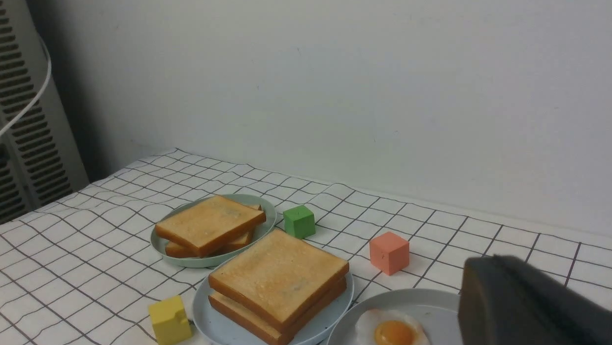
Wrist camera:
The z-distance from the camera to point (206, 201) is 72 centimetres.
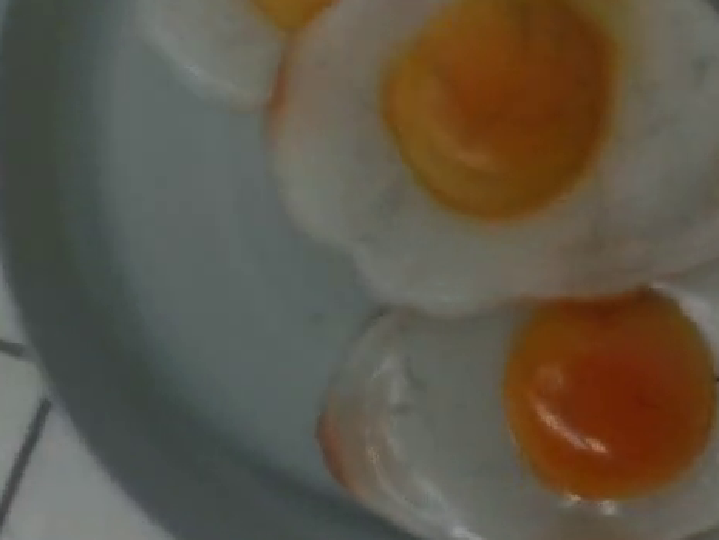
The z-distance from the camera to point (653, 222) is 24 centimetres.
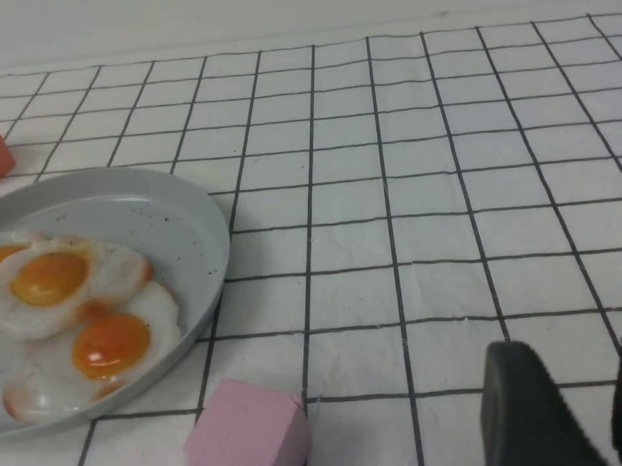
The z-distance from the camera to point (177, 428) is 26 centimetres.
